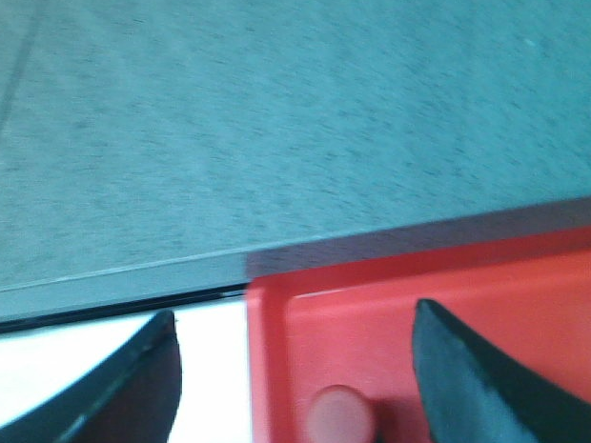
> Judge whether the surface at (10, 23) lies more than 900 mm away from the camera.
Nope
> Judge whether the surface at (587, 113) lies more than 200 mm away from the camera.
Yep
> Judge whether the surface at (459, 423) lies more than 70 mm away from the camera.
Yep
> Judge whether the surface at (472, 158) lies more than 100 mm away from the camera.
Yep
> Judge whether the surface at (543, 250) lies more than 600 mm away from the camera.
Nope
